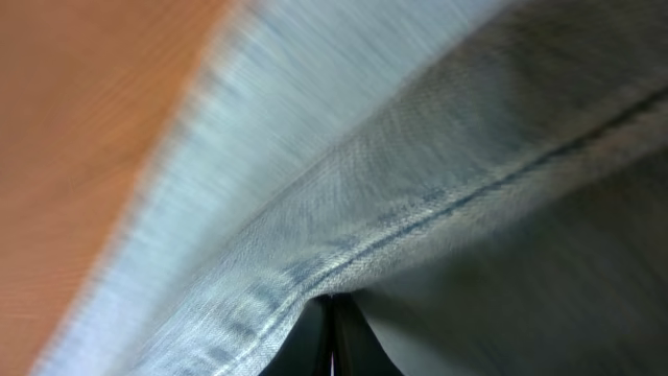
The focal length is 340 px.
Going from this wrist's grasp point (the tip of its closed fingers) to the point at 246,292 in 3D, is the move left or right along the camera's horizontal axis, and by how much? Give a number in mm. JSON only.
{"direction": "left", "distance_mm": 33}

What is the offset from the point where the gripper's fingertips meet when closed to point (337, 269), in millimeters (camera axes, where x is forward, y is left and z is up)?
(15, -2, 8)

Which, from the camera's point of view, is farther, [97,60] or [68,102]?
[68,102]

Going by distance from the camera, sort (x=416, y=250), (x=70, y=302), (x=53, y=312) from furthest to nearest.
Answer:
1. (x=53, y=312)
2. (x=70, y=302)
3. (x=416, y=250)

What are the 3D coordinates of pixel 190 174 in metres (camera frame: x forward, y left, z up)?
(0.146, 0.061, 0.005)

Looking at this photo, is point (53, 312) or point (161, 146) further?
point (53, 312)

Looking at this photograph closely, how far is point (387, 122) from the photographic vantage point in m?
0.10

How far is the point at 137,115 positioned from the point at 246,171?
0.247 ft

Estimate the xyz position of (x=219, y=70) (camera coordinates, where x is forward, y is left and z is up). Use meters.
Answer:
(0.127, 0.042, 0.044)

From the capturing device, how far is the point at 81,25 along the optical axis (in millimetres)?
176

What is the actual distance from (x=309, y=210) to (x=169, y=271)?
96 mm

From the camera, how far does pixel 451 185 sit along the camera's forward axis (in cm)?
9.0

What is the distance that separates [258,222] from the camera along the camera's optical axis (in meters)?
0.13

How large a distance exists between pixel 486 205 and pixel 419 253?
0.02 meters

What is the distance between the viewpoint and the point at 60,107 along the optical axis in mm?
205

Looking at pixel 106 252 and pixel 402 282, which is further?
pixel 106 252

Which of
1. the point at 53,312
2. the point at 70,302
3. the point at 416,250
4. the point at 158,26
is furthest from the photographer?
the point at 53,312

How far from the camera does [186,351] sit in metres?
0.17

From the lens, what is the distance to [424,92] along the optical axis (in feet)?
0.29

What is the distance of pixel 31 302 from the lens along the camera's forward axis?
11.55 inches

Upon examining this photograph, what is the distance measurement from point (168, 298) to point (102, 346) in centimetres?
10.2

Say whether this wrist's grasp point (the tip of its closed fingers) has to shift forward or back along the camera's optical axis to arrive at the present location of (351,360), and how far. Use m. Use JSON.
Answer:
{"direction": "back", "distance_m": 0.037}

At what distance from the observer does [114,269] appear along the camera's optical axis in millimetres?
199

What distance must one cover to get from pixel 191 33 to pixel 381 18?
0.08m

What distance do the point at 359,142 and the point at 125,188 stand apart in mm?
140

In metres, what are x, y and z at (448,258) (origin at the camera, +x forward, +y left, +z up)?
(0.094, -0.032, -0.020)

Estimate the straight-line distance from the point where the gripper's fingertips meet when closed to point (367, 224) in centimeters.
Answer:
2.7
